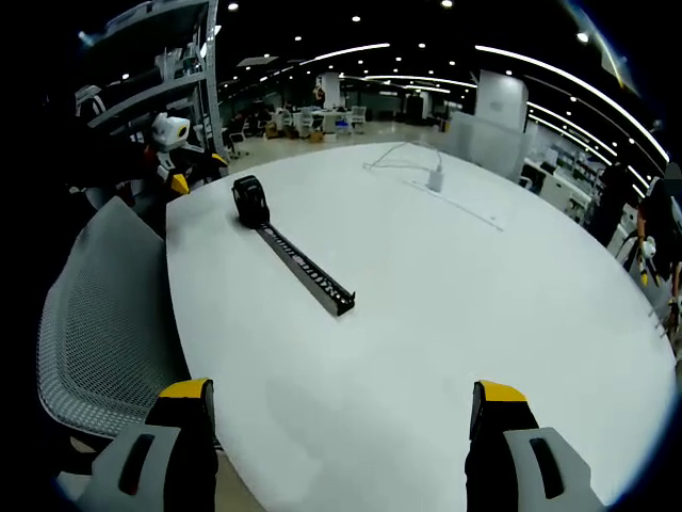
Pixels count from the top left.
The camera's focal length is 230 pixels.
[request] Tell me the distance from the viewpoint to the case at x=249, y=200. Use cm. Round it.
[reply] 35 cm
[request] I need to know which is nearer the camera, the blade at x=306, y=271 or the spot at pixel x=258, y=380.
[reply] The spot at pixel x=258, y=380
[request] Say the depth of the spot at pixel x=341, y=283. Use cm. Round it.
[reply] 26 cm
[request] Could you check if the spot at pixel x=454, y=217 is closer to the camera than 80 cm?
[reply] Yes
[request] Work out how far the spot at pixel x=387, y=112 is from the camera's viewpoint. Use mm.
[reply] 4614 mm
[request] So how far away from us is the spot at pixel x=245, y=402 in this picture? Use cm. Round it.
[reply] 16 cm
